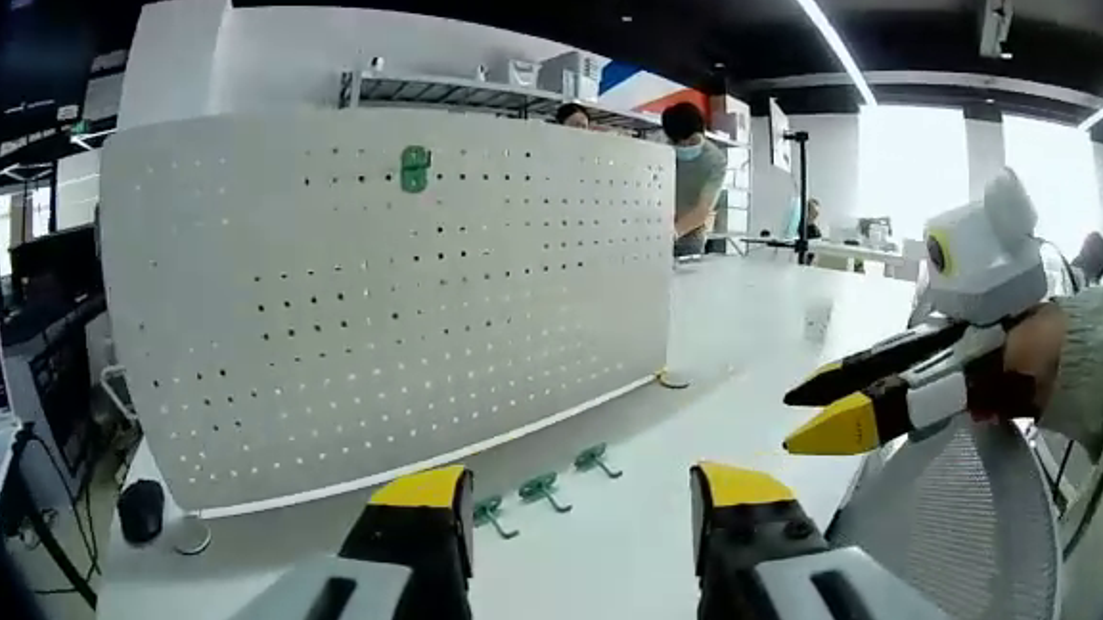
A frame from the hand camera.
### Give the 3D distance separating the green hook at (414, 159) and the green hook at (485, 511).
0.332 metres

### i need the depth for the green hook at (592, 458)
0.419 metres

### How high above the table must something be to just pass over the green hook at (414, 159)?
0.328 metres

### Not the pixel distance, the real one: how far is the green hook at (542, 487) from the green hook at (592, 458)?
0.076 metres

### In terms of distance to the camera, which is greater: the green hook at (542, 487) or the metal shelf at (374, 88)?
the metal shelf

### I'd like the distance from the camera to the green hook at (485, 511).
0.324 metres

